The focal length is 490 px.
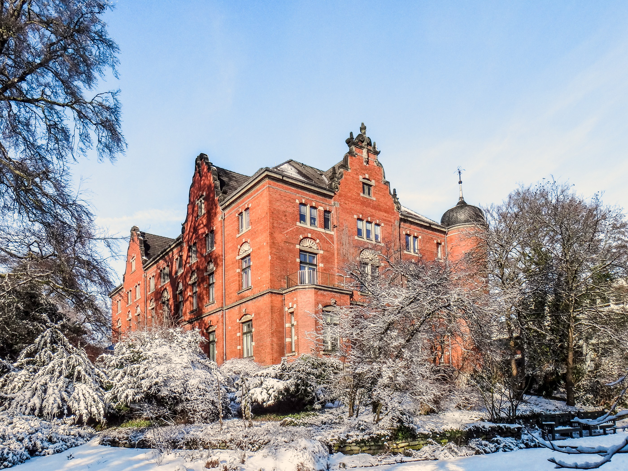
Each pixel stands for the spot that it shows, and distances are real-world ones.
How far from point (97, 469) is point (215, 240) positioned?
830 inches

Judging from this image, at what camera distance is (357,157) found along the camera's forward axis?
32.2m

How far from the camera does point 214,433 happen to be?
14586 mm

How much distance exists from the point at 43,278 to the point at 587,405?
24560mm

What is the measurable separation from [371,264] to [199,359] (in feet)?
49.8

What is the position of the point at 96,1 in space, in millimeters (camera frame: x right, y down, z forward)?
(-7374, -7953, 16703)

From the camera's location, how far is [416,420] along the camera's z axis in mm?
15977

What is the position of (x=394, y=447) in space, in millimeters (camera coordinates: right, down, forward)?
(2377, 6210, 14453)

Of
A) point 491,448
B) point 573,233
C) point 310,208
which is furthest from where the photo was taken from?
point 310,208

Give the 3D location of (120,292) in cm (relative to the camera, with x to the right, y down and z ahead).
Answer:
(-767, 227, 1950)

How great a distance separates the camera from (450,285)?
52.7ft

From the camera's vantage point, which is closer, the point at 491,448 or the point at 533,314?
the point at 491,448

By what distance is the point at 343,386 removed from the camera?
16375 millimetres

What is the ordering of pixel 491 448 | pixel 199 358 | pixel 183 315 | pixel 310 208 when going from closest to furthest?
pixel 491 448
pixel 199 358
pixel 310 208
pixel 183 315

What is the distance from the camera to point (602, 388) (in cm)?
2364

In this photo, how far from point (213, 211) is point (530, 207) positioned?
771 inches

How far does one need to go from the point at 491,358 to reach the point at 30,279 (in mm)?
15909

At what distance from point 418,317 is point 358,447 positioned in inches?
163

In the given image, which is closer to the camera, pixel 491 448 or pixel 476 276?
pixel 491 448

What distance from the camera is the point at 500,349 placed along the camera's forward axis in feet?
66.0

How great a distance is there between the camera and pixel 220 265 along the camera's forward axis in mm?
31219

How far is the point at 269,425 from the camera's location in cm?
1553

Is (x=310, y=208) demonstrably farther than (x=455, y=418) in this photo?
Yes
